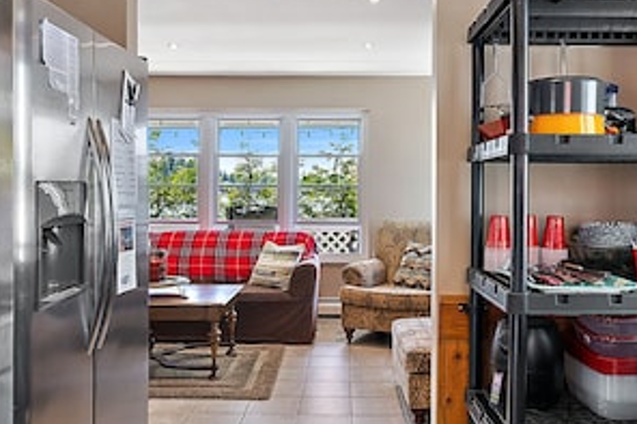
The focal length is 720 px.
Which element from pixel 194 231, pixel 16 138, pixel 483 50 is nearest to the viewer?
pixel 16 138

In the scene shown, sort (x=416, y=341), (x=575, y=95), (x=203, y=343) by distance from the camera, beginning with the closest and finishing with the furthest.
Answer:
(x=575, y=95) → (x=416, y=341) → (x=203, y=343)

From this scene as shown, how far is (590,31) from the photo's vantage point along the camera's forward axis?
263 centimetres

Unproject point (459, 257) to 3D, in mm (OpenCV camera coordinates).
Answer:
(553, 175, 2843)

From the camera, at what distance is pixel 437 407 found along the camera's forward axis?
2.87 m

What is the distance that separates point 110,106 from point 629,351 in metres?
1.83

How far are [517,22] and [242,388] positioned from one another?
3.35m

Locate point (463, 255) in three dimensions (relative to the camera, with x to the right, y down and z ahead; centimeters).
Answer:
(57, 17, 284)

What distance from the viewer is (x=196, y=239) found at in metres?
7.10

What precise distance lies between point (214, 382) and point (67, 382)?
299 centimetres

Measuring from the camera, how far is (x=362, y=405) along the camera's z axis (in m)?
4.38

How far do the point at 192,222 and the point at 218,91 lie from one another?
56.3 inches

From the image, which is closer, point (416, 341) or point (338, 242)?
point (416, 341)

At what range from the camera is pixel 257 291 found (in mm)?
6266

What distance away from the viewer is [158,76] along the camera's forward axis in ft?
24.8

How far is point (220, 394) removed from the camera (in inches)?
181

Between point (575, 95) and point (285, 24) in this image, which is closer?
point (575, 95)

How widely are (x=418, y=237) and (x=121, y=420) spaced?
191 inches

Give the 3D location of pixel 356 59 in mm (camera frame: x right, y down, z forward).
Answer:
(361, -1463, 6852)

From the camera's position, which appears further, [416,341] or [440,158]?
[416,341]

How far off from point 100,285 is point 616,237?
1754 mm

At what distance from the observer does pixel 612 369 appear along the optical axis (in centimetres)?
235

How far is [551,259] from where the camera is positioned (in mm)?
2586
